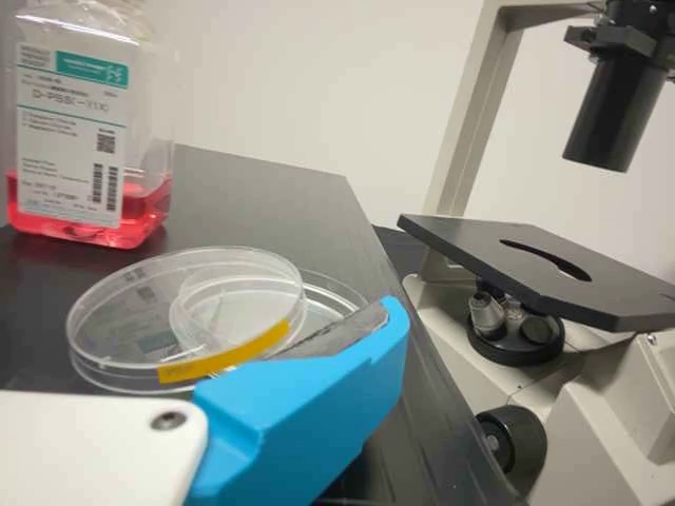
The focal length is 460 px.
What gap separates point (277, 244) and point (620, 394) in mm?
269

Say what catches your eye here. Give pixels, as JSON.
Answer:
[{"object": "lid", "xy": [137, 316]}, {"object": "dish", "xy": [343, 294]}]

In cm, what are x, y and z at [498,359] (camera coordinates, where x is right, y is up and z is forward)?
(13.8, -9.3, 39.8)

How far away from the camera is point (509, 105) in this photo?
928 mm

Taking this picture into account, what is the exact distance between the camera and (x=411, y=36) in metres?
0.892

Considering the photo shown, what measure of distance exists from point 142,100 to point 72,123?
0.041 metres

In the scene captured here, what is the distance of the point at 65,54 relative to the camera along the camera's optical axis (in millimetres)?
252

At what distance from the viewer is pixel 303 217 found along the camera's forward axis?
18.29 inches

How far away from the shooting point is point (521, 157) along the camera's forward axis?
0.954 metres

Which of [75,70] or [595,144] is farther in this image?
[595,144]

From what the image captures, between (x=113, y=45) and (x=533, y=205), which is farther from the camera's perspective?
(x=533, y=205)

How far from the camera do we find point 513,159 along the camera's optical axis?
957 millimetres

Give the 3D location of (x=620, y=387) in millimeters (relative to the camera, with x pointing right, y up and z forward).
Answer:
(193, -93, 318)

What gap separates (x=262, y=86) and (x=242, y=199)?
51.6 cm

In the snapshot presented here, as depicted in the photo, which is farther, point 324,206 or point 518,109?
point 518,109

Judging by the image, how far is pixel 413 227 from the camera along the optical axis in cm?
42.7

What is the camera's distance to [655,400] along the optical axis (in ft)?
0.984

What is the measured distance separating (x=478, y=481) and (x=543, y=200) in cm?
91.8
